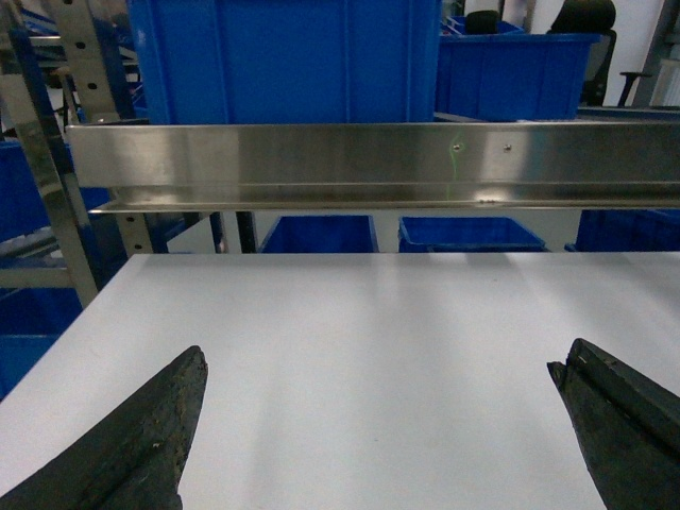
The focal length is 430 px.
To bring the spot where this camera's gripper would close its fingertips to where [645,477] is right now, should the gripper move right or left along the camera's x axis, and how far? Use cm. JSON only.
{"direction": "right", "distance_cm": 4.5}

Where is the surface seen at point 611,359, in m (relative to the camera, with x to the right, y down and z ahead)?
(0.053, 0.020, 0.088)

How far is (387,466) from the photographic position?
0.309m

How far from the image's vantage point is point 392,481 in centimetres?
29.9

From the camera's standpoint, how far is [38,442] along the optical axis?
1.098 feet

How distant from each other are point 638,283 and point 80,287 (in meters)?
0.819

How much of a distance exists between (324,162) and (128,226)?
38.5cm

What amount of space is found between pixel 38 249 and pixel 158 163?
1.835 feet

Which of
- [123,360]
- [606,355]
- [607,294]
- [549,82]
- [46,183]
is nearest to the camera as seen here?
[606,355]

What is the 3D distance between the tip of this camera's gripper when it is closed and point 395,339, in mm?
339

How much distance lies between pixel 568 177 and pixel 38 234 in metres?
0.988

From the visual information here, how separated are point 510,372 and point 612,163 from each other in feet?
0.932

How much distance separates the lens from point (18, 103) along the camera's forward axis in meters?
0.560

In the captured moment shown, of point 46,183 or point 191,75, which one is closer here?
point 191,75

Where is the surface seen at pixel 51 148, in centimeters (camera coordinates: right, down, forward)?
(-42.6, -16.6, 60.0)

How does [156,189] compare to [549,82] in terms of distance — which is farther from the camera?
[549,82]

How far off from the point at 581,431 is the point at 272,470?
0.266 metres

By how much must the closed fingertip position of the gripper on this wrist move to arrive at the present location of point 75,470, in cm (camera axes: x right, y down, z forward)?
(-5.0, 0.8, -3.7)

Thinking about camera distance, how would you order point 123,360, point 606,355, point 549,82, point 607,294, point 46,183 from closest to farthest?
point 606,355 → point 123,360 → point 607,294 → point 46,183 → point 549,82

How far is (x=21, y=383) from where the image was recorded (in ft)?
1.279

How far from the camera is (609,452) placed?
3.40 inches

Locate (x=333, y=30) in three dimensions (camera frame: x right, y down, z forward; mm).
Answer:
(-21, -243, 441)

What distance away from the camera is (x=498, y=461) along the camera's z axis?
31.2cm

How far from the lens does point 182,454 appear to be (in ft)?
0.288

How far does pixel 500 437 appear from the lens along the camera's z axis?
33.0cm

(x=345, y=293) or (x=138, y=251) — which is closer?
(x=345, y=293)

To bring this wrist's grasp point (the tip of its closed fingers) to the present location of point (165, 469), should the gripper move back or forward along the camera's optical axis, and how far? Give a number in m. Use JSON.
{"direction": "back", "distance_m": 0.020}
